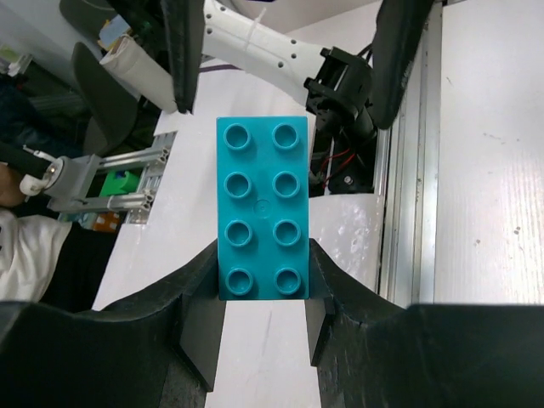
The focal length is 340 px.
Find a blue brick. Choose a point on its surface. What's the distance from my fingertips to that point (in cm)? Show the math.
Where the fingertips would meet: pixel (266, 244), depth ≈ 14.9 cm
Blue brick: pixel (263, 242), depth ≈ 11.1 cm
Ahead = object depth - fingertip depth = 11.1 - 14.9 = -3.8 cm
Right of the fingertips ≈ 0.1 cm
Down from the fingertips ≈ -0.5 cm
Distance = √(ahead² + right² + down²) = √((-3.8)² + 0.1² + (-0.5)²) = 3.8 cm
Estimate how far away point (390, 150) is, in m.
0.496
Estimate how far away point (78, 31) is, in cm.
232.7
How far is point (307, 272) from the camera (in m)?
0.111
